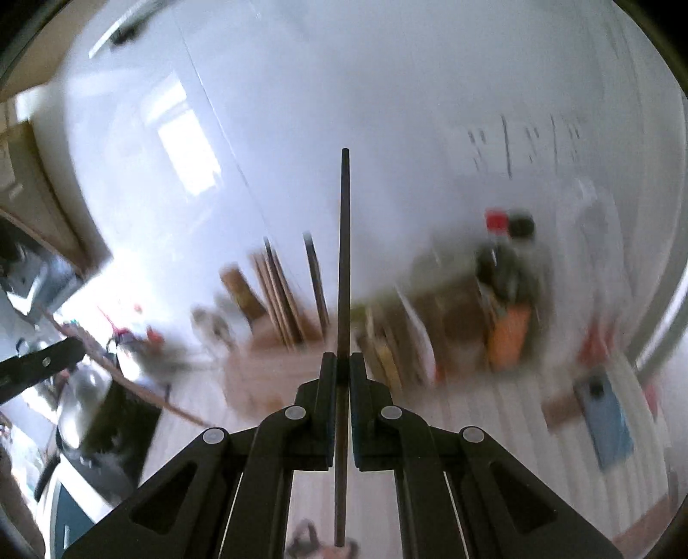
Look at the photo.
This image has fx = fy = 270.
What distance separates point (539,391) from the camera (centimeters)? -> 29.6 centimeters.
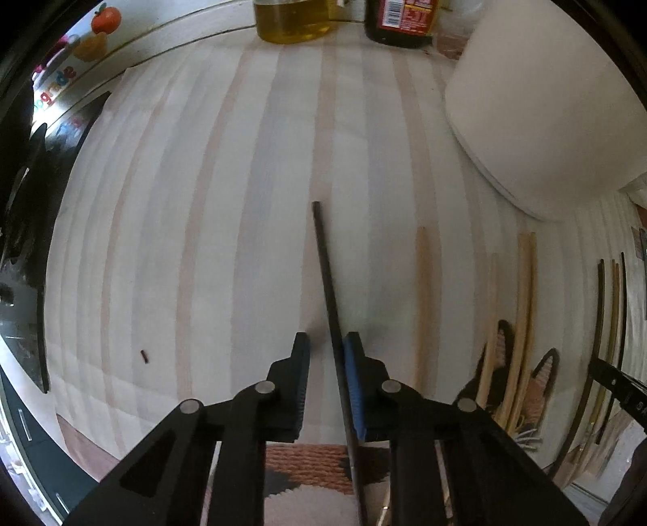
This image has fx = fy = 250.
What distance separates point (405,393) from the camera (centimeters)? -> 6.9 centimeters.
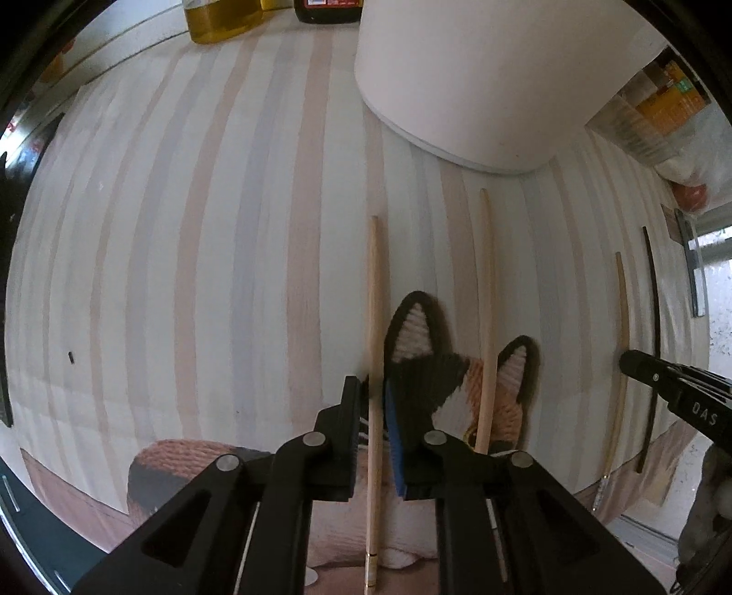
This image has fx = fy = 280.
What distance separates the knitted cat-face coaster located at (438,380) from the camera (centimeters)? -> 12.9 centimeters.
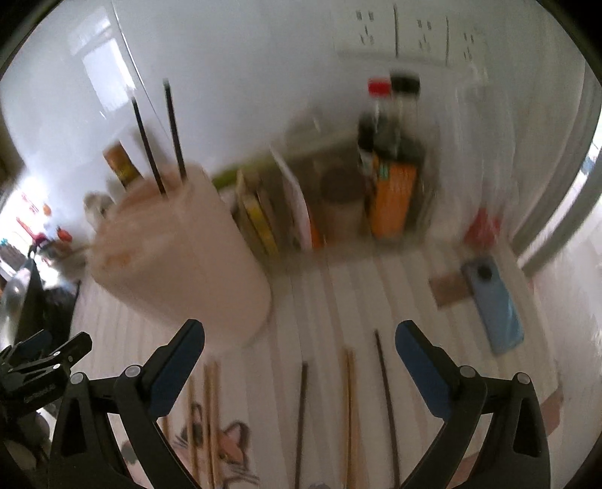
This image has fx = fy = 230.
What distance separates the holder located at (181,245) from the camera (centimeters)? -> 14.7 centimeters.
